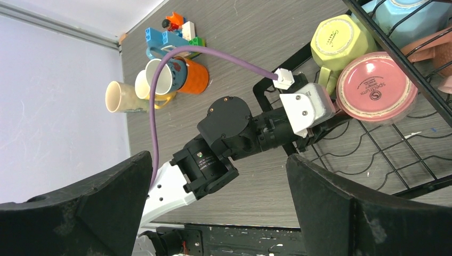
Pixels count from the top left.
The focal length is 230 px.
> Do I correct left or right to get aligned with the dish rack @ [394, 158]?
Pretty sure it's right.
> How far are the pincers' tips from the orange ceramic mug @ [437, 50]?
It measures 335 mm.
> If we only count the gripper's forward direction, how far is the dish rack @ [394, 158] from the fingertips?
Approx. 114 mm.
